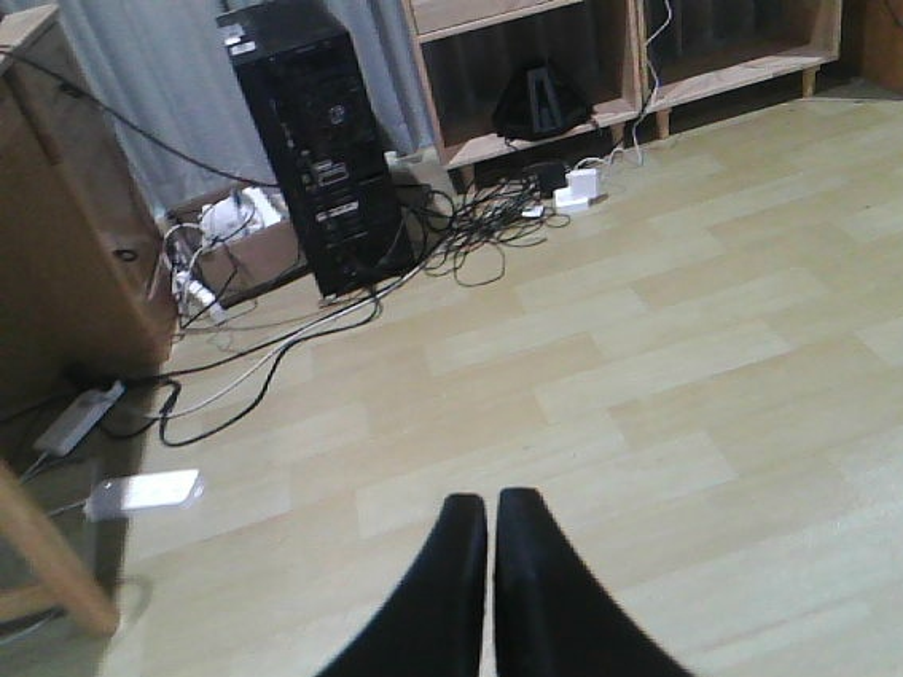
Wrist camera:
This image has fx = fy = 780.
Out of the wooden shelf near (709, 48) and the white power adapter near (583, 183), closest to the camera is the white power adapter.
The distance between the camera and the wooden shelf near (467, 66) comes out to 242.2 cm.
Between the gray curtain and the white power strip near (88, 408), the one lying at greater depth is the gray curtain.
